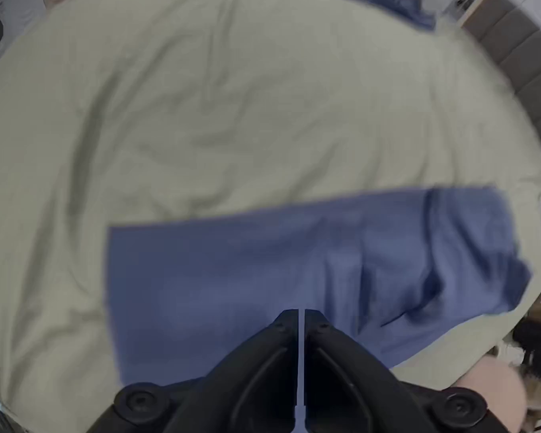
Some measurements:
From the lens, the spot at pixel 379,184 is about 8 inches away.
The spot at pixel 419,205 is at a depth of 7 inches.
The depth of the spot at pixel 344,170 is 8 inches.
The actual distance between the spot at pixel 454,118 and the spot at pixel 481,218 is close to 8 inches.
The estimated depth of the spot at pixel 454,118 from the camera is 10 inches.
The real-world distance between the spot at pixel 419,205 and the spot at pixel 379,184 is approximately 2 inches.
